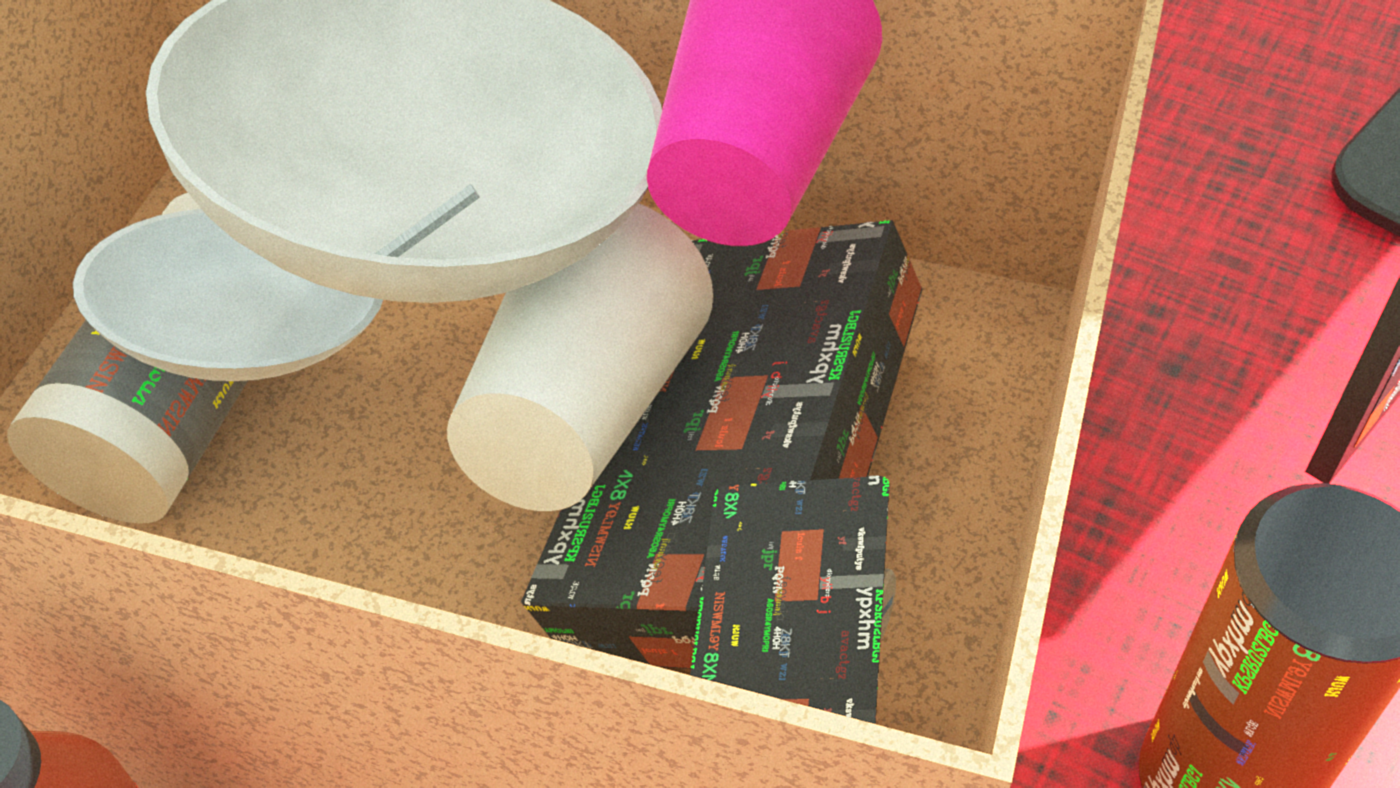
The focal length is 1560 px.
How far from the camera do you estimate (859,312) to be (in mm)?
532

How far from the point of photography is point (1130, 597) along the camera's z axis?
54.0 cm

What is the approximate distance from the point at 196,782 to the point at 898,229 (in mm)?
334

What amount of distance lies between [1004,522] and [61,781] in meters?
0.323

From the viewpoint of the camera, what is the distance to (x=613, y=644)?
1.660 ft

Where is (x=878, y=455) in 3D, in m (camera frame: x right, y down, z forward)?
(0.066, 0.023, 0.577)

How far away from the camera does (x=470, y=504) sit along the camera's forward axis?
568 millimetres

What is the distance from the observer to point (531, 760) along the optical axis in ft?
1.271

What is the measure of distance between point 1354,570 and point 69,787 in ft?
1.057

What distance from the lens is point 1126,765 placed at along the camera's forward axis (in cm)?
50.2

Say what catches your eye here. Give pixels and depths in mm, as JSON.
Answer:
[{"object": "bowl", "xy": [210, 303], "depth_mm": 551}]

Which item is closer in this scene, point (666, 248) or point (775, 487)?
point (775, 487)

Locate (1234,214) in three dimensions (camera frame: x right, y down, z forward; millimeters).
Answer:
(224, -75, 653)

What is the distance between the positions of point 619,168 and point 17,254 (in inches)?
9.82

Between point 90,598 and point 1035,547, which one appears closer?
point 1035,547

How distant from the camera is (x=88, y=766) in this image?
390mm

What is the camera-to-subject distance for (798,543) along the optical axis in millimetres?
455

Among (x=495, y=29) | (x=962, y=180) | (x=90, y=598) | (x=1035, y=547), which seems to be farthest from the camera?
(x=962, y=180)
